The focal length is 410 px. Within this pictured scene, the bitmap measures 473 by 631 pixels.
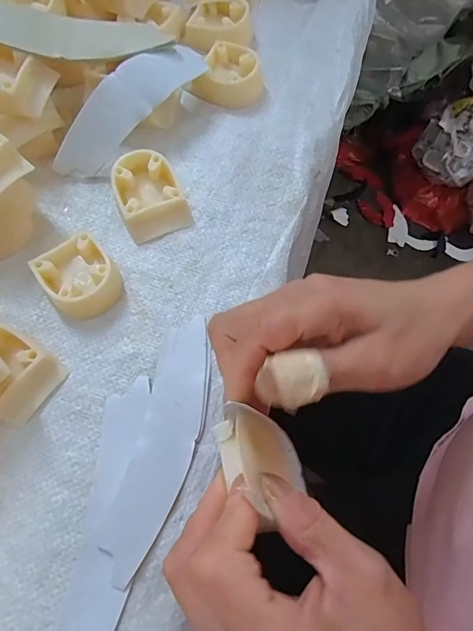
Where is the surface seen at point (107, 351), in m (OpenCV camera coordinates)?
(-0.085, 0.024, 0.271)

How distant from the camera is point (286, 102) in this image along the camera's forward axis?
0.34 meters

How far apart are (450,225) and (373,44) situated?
0.49 m

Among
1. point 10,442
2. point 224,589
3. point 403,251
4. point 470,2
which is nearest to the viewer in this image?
point 224,589

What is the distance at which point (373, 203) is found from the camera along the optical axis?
1.14 meters

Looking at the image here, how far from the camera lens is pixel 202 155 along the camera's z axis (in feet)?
1.06

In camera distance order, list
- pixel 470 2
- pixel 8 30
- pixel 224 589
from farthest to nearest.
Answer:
pixel 470 2, pixel 8 30, pixel 224 589

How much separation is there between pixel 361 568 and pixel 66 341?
21.3 centimetres

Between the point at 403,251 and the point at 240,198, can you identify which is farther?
the point at 403,251

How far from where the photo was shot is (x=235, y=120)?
0.33 m

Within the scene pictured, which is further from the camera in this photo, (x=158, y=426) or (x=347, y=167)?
(x=347, y=167)

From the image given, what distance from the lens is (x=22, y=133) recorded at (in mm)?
298

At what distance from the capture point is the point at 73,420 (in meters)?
0.26

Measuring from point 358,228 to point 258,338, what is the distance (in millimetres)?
1027

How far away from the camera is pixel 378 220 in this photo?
1.13 metres

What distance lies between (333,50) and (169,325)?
0.28 metres

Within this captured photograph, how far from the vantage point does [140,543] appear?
23.1 centimetres

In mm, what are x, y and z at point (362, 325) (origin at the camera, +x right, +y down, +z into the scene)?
(53, 4, 175)

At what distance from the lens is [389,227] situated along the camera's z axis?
112.4cm

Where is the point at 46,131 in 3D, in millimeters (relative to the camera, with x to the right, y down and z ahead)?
(-140, -135, 304)

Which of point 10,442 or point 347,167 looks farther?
point 347,167

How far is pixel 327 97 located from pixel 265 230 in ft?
0.45

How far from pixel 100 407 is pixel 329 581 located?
163 millimetres
